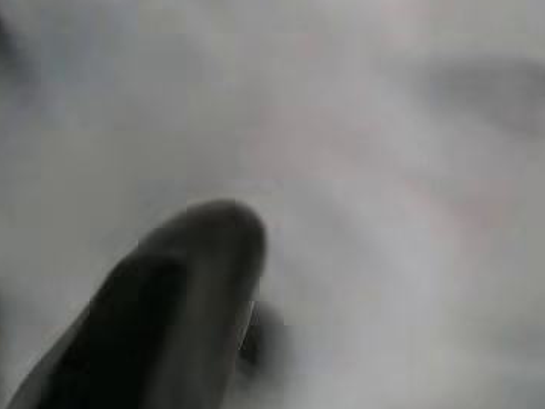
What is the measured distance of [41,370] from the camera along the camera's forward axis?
0.064m

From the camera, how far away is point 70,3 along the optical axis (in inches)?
36.33

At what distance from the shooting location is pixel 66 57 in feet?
3.035

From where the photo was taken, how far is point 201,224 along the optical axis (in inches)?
3.35

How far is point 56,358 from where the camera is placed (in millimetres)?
63

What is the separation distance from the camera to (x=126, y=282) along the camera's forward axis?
70 millimetres

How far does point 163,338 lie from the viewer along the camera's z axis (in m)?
0.064
